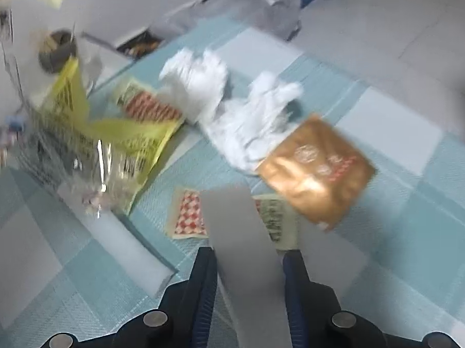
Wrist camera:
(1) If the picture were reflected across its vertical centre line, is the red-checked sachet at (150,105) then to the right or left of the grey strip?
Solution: Right
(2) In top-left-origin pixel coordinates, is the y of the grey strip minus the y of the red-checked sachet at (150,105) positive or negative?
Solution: Positive
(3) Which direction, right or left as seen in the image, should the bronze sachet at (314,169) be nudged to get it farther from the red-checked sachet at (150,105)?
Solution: Right
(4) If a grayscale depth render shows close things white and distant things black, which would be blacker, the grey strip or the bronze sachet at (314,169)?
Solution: The bronze sachet
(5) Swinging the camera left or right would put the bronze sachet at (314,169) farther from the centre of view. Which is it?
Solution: Left
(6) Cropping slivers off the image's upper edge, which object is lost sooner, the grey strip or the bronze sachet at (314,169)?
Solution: The bronze sachet
